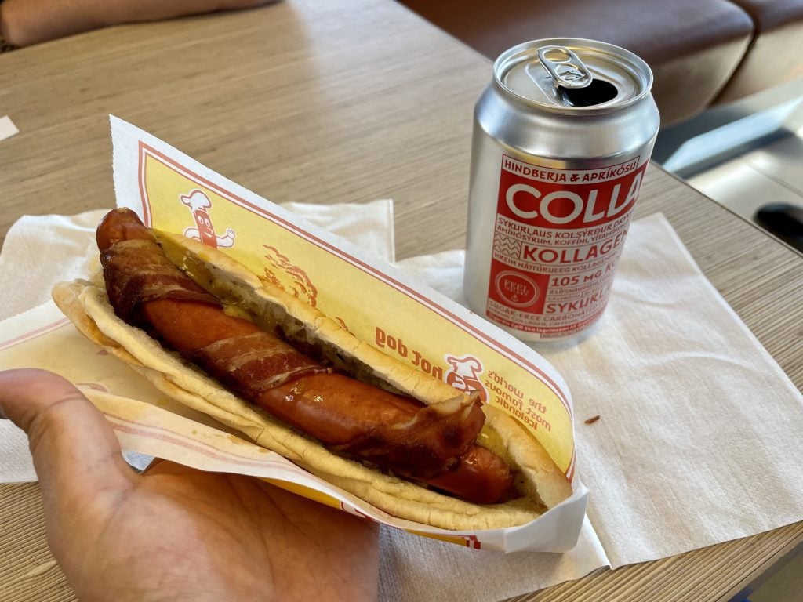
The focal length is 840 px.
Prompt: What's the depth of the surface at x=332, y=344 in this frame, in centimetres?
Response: 28.1 centimetres

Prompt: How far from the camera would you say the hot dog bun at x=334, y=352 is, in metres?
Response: 0.288 metres

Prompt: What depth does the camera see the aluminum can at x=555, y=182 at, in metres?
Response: 0.262 metres

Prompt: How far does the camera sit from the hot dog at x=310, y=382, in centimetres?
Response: 26.6 centimetres

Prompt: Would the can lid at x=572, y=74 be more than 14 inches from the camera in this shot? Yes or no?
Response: no

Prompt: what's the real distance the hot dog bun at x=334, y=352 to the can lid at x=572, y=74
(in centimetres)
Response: 12.0 centimetres

